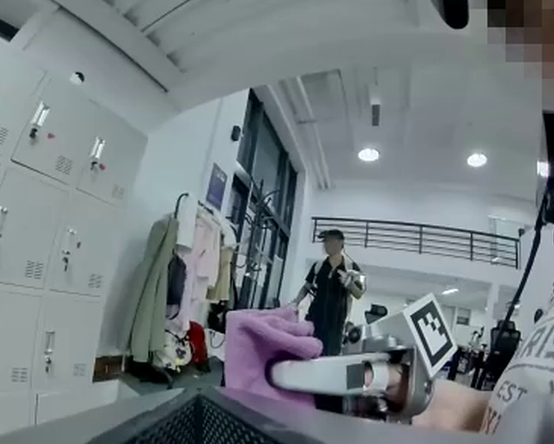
**I want to know how far the lockers at (0, 253) is from the camera.
[1] 22.4 centimetres
[2] 76.2 centimetres
[3] 41.3 centimetres
[4] 12.2 centimetres**
3

**Camera-to-surface at (74, 162) range?
[1] 32.7 centimetres
[2] 73.4 centimetres
[3] 49.0 centimetres
[4] 109.9 centimetres**
2

**The cloth at (262, 346) vs the surface at (199, 355): is the first one farther from the camera?
[1] Yes
[2] No**
2

**From the camera's viewpoint, is the surface at (88, 323) closer in than the surface at (265, 340)?
[1] Yes
[2] No**
2

**Is the camera closer to the surface at (71, 391) than to the surface at (121, 114)?
[1] No
[2] Yes**
2

**what depth is the surface at (292, 76) at
[1] 167.8 centimetres
[2] 1379.5 centimetres
[3] 683.5 centimetres
[4] 338.6 centimetres**
1

**Based on this photo, what's the distance between the lockers at (0, 253) and the surface at (292, 76)?
[1] 101.5 centimetres
[2] 142.6 centimetres
[3] 200.3 centimetres
[4] 72.2 centimetres**
3

